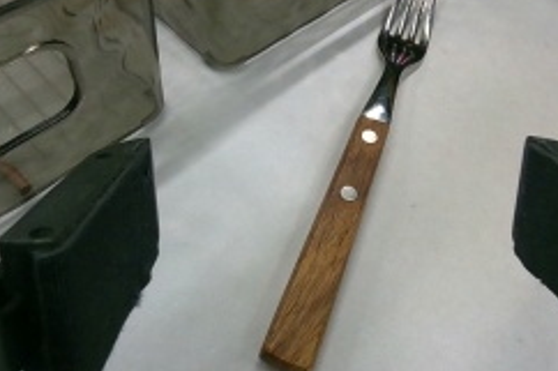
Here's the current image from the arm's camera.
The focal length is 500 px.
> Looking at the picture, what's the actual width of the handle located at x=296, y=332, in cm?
Roughly 1.5cm.
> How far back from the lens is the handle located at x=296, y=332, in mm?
Roughly 148mm.
